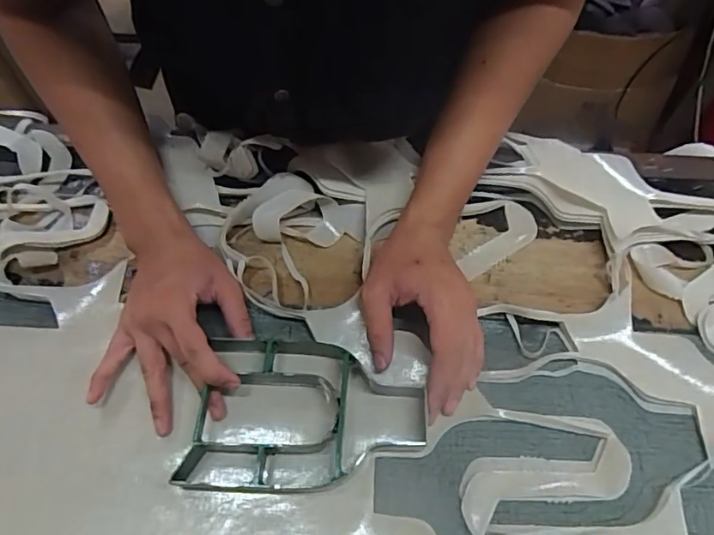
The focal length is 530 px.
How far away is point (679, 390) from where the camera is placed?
1.402 ft

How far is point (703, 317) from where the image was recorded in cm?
46.3

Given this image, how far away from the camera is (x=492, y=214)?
1.714 feet

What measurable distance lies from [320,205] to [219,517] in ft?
0.926

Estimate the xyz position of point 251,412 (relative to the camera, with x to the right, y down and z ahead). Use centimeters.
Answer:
(-8.4, 11.7, 42.6)

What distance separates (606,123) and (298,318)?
1.550m

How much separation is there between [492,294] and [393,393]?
0.440 feet

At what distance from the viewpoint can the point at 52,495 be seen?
0.398 metres

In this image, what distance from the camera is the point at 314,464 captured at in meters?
0.402

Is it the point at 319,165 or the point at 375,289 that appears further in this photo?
the point at 319,165

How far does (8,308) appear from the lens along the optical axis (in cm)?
47.0

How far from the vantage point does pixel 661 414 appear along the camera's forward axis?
0.429 meters

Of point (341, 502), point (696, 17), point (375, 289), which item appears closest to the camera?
point (341, 502)

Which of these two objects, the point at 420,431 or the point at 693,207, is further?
the point at 693,207

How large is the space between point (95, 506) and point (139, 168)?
0.271 metres

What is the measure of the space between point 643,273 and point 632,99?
1.375 meters

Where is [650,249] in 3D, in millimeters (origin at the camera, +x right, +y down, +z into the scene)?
(269, -17, 488)

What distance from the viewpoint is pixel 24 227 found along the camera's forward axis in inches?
20.11

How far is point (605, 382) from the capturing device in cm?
44.0

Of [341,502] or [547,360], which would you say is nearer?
[341,502]

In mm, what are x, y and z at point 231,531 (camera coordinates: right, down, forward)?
(-91, 191, 385)

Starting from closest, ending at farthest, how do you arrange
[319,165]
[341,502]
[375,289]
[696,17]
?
[341,502] < [375,289] < [319,165] < [696,17]

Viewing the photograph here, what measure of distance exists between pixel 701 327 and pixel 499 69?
0.283 metres
